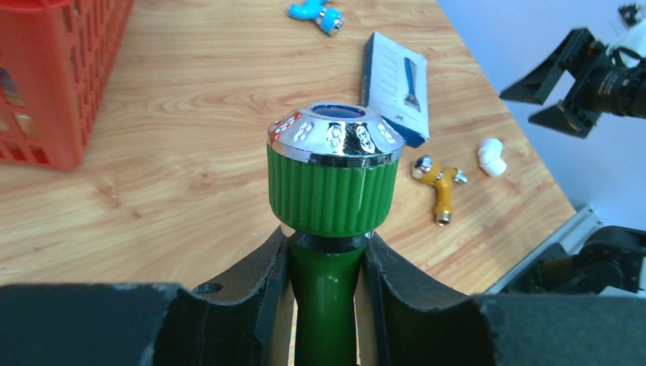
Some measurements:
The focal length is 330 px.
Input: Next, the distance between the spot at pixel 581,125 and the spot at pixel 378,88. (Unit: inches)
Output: Approx. 11.5 inches
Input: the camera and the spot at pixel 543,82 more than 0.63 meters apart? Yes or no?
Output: No
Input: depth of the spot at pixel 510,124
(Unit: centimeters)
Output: Approx. 72.0 centimeters
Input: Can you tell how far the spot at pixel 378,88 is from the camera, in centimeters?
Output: Approx. 51.0 centimeters
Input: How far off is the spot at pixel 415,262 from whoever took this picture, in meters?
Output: Approx. 0.442 meters
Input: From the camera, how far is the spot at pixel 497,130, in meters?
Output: Approx. 0.685 meters
